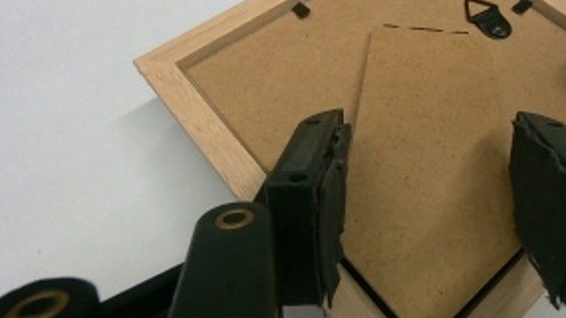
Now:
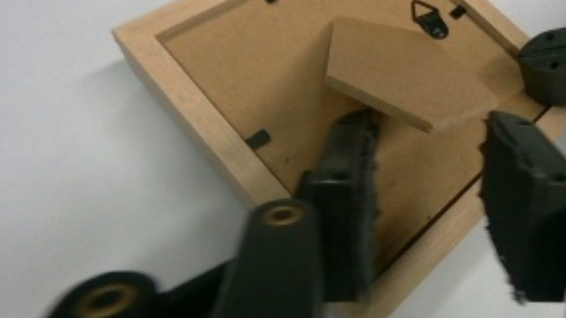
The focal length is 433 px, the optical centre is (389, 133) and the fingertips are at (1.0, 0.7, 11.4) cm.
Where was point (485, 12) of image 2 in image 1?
[556, 2]
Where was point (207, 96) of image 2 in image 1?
[227, 124]
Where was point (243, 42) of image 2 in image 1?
[271, 63]
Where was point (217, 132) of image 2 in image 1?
[235, 163]
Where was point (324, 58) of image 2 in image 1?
[361, 72]
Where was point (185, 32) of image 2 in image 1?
[209, 57]
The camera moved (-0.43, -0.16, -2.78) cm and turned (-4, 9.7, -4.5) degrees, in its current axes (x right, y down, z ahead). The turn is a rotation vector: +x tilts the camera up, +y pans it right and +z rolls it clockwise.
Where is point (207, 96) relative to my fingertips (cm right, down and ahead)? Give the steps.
In image 1: (227, 124)
Lens distortion: small
Corrected for the turn = (227, 124) rotated by (4, -9.7, 4.5) degrees = (138, 75)
Parallax in x = 138 - 207 = -69 px
Pixels from centre = 138 - 389 = -251 px
Depth = (focal length × move right - pixels from centre × move ahead) / parallax = (433 × (-0.43) - (-251) × (-2.78)) / (-69) = (-186.19 - 697.78) / (-69) = -883.97 / (-69) = 12.8 cm
Right of the camera = (x - centre x) × depth / focal length = (207 - 389) × 12.8 / 433 = -5.4 cm
Down from the camera = (y - centre y) × depth / focal length = (96 - 133) × 12.8 / 433 = -1.1 cm
Offset = (right, down, depth) - fingertips = (-5.4, -1.1, 12.8) - (1.0, 0.7, 11.4) = (-6.4, -1.8, 1.4) cm
Would the fingertips close on that exact spot? no
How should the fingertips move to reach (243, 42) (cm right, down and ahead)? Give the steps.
In image 1: (271, 63)
Lens distortion: small
Corrected for the turn = (271, 63) rotated by (4, -9.7, 4.5) degrees = (193, 13)
Parallax in x = 193 - 243 = -50 px
Pixels from centre = 193 - 389 = -196 px
Depth = (focal length × move right - pixels from centre × move ahead) / parallax = (433 × (-0.43) - (-196) × (-2.78)) / (-50) = (-186.19 - 544.88) / (-50) = -731.07 / (-50) = 14.6 cm
Right of the camera = (x - centre x) × depth / focal length = (243 - 389) × 14.6 / 433 = -4.9 cm
Down from the camera = (y - centre y) × depth / focal length = (42 - 133) × 14.6 / 433 = -3.1 cm
Offset = (right, down, depth) - fingertips = (-4.9, -3.1, 14.6) - (1.0, 0.7, 11.4) = (-5.9, -3.8, 3.2) cm
Would the fingertips close on that exact spot? no
